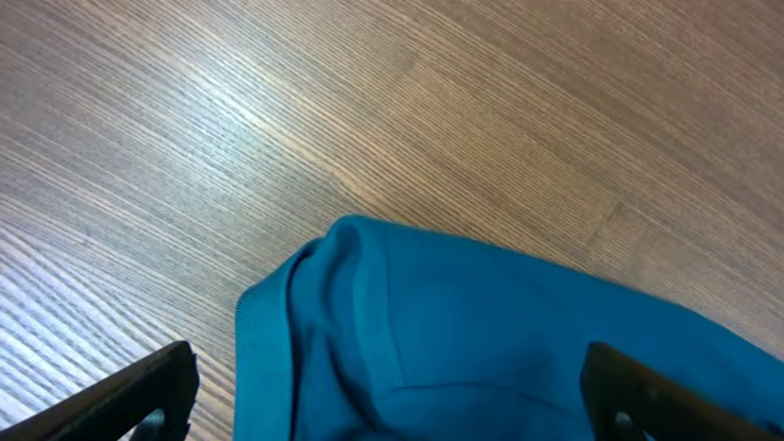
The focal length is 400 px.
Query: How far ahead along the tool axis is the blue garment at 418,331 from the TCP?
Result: Around 4.6 in to go.
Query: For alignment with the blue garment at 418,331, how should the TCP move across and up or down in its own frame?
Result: Go 0.6 in to the right and 3.7 in down.
